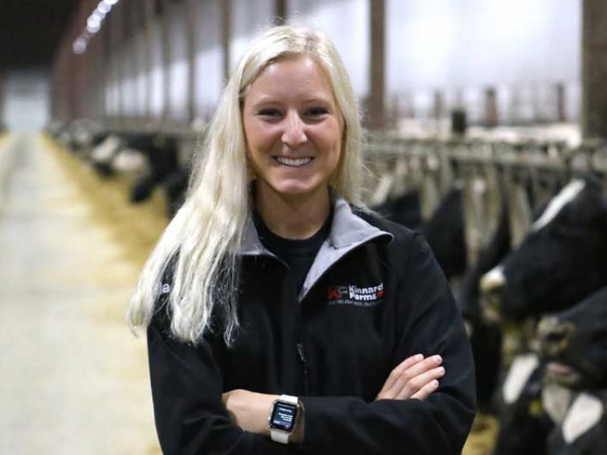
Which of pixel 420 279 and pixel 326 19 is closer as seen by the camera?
pixel 420 279

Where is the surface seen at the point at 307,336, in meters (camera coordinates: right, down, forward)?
(0.01, 0.19, 1.95)

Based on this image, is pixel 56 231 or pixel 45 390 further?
pixel 56 231

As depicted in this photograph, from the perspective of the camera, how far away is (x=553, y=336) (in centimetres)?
378

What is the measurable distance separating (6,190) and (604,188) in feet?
58.9

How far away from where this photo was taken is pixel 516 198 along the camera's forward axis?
538 centimetres

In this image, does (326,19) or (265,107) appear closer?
(265,107)

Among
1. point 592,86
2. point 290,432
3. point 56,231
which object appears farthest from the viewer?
point 56,231

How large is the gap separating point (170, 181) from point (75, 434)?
9538 mm

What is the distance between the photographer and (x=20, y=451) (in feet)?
16.2

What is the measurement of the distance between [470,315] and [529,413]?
0.81 meters

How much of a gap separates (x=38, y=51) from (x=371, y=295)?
69.7 meters

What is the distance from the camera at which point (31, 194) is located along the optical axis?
66.2 ft

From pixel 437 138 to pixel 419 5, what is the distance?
6444 millimetres

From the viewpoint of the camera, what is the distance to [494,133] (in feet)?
34.8

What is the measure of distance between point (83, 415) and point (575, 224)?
2.60 metres

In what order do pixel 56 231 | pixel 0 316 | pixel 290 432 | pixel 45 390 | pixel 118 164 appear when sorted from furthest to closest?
1. pixel 118 164
2. pixel 56 231
3. pixel 0 316
4. pixel 45 390
5. pixel 290 432

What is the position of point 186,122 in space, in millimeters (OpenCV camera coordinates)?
(-2202, -1975, 21216)

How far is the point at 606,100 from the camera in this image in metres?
4.77

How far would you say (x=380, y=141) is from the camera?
7684mm

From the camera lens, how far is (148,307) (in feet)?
6.46

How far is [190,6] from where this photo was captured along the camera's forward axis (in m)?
18.6

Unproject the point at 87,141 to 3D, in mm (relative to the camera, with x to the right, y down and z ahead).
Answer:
(-5724, -2279, 29994)
